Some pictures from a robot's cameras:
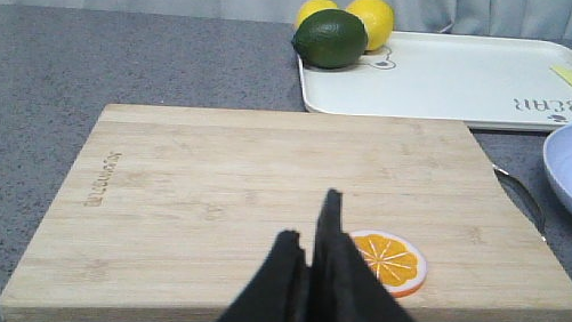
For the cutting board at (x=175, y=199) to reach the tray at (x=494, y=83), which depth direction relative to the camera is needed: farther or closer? Farther
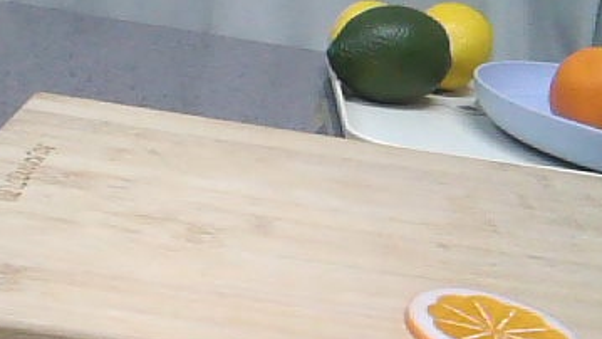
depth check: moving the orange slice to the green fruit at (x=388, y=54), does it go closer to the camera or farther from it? Farther
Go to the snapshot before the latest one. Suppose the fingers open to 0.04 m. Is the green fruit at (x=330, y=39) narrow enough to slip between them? No
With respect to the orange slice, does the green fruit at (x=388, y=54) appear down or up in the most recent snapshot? Up
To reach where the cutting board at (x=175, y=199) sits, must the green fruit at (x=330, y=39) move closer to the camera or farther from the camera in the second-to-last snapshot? Closer
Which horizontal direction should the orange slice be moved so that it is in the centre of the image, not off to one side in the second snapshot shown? Left
